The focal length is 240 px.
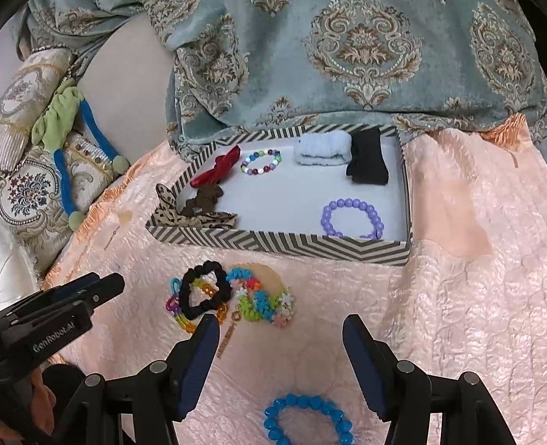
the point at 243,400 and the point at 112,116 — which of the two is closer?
the point at 243,400

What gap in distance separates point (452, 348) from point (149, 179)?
60.7cm

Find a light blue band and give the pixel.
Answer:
(324, 149)

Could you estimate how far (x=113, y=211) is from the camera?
1.558 feet

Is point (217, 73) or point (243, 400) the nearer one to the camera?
point (243, 400)

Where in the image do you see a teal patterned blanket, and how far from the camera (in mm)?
(352,59), 346 mm

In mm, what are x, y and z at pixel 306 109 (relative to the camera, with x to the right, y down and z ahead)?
(61, -215, 416)

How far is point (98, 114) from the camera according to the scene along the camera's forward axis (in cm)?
63.9

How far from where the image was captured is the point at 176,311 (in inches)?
8.96

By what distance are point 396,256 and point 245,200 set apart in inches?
8.31

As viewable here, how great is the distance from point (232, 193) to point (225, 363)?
0.240 m

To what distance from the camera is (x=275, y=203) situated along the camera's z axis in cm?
30.7

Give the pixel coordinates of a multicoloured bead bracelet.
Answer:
[262,162]

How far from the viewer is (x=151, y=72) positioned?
20.06 inches

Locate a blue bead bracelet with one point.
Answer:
(308, 433)

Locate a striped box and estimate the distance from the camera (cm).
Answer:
(286, 246), 23.1 cm

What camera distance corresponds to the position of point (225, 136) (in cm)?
48.9

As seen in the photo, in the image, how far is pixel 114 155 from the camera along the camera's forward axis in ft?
2.418

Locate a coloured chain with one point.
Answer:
(175, 306)

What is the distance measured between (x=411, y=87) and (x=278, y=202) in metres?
0.322

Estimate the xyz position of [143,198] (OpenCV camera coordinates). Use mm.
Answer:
(-283, -61, 468)

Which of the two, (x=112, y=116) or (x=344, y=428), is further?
(x=112, y=116)

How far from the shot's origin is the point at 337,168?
320mm
